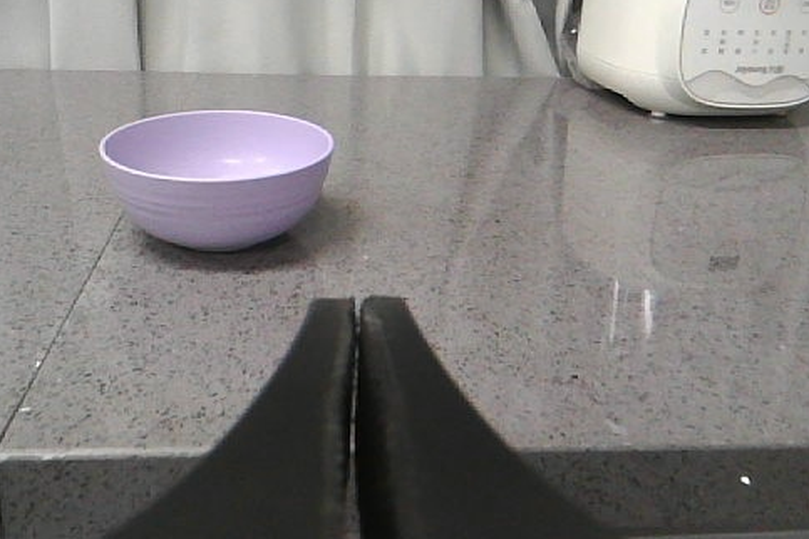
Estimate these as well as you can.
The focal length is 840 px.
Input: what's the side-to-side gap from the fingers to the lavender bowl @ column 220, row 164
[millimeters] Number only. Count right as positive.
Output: -88
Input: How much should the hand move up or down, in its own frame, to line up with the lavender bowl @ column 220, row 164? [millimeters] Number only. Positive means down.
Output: 134
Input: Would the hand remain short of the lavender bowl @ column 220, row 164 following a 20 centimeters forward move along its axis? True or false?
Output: True
